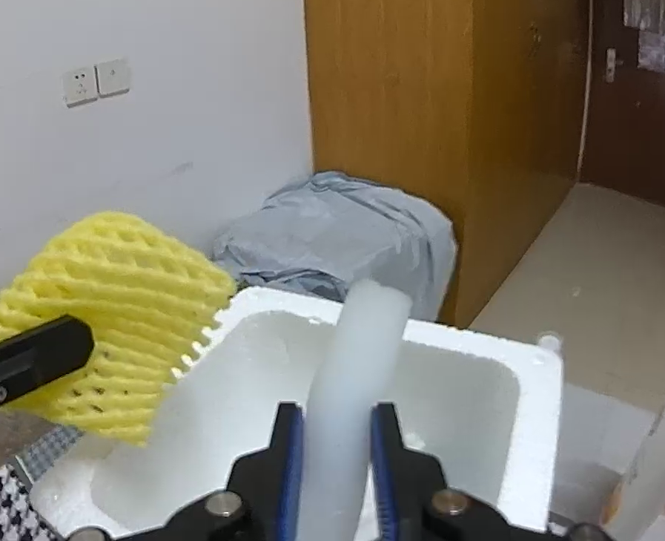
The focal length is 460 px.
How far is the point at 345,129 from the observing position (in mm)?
1475

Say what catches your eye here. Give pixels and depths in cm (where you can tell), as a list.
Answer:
- net (113, 313)
- curved white foam strip (352, 379): 13.0 cm

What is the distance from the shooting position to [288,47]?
1.348m

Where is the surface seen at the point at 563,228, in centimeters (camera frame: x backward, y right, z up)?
(-248.0, 138.8, 27.1)

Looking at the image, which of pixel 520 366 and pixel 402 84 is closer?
pixel 520 366

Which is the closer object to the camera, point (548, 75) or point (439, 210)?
point (439, 210)

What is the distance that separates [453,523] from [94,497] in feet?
0.451

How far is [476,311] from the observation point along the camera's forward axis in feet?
5.710

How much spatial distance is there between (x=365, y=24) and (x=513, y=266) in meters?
1.346

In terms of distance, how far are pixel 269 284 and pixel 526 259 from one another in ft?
4.930

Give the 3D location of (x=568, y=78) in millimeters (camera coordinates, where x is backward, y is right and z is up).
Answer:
(-2271, 1389, 1164)

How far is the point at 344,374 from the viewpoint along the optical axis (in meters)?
0.131

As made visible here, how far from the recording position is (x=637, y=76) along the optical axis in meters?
2.593

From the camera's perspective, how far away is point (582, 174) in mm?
3211

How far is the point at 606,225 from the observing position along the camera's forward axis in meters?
2.527

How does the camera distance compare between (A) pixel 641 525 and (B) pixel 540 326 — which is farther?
(B) pixel 540 326

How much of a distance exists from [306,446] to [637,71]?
3.686 metres

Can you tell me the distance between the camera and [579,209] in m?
2.745
